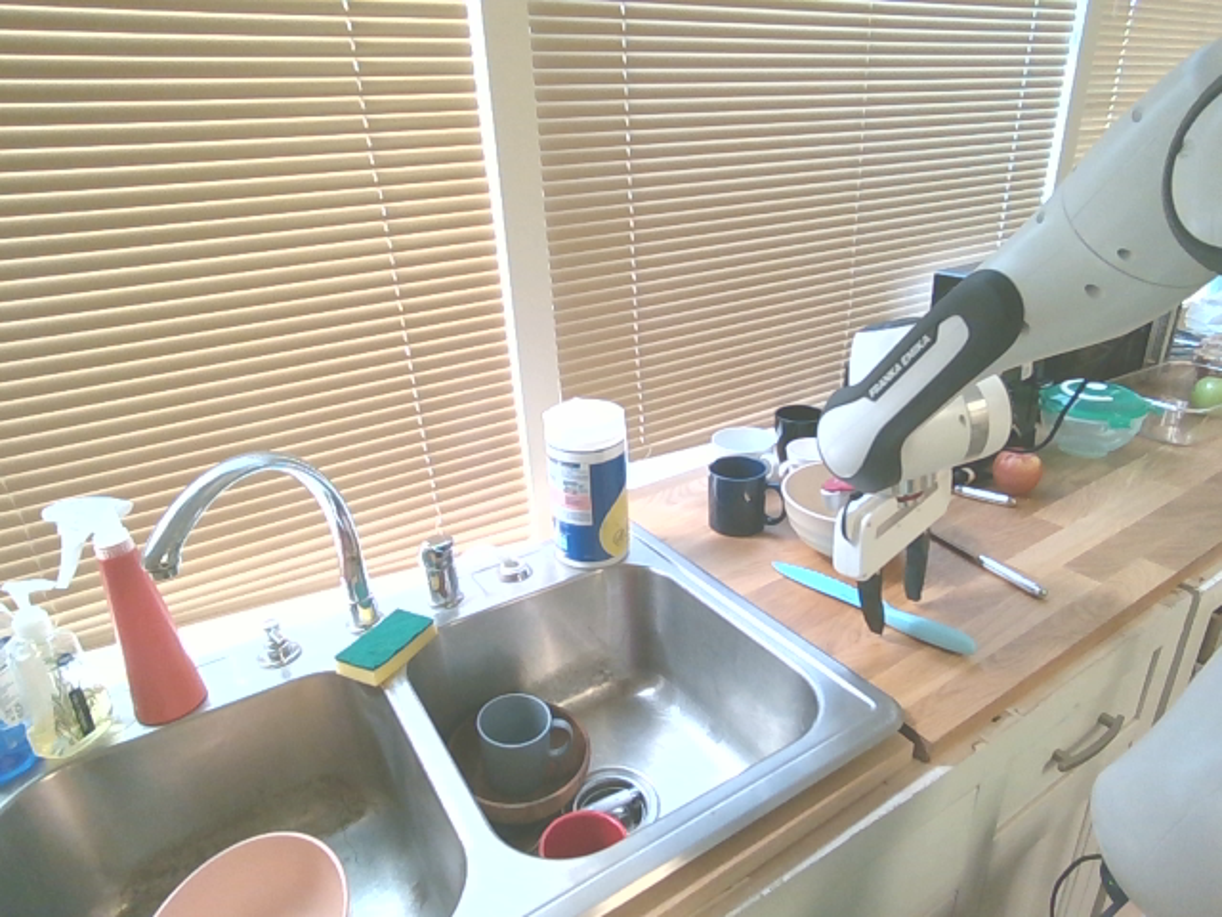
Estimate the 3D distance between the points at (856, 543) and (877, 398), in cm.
20.3
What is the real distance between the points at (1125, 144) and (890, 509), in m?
0.432
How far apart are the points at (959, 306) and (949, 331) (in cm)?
2.0
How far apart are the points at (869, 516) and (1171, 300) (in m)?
0.349
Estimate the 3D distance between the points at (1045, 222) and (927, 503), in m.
0.418
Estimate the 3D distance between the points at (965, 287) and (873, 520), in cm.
30.7
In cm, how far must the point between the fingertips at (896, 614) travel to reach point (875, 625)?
5.1
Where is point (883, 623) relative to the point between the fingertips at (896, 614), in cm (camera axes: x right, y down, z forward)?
-3.1, 0.2, -4.2
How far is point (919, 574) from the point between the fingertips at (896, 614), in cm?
5.5
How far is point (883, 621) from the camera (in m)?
0.848
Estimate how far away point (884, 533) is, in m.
0.803
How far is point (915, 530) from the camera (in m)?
0.849
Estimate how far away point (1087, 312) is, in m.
0.493
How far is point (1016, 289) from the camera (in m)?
0.512
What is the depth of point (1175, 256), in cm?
44.6
